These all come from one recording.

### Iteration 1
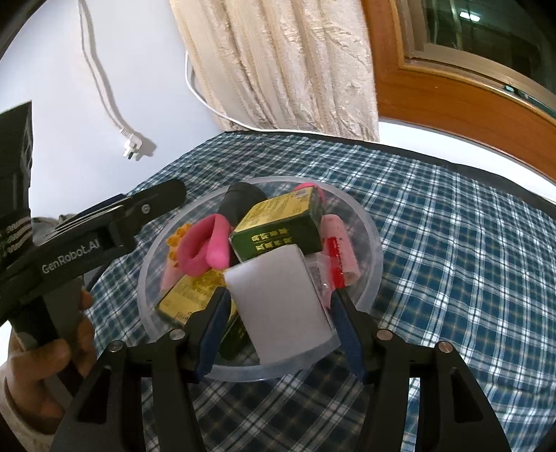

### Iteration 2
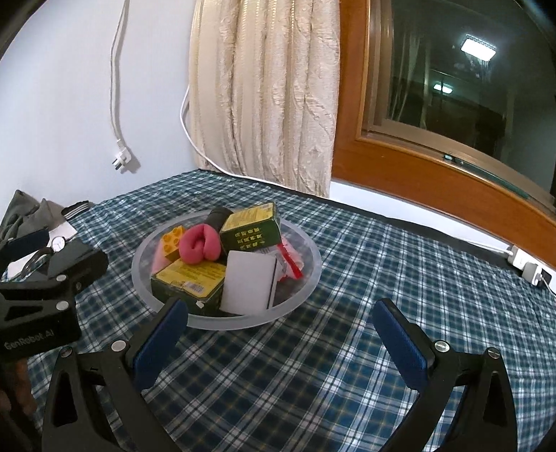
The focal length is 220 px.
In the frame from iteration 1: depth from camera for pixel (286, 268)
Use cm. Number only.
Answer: 10.2
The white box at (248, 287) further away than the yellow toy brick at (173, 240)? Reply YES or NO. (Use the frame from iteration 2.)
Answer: NO
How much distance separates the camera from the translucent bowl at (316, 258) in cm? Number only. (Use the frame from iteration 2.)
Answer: 25.3
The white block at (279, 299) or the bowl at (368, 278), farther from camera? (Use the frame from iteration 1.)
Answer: bowl
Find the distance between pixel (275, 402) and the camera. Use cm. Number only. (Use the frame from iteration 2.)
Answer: 12.9
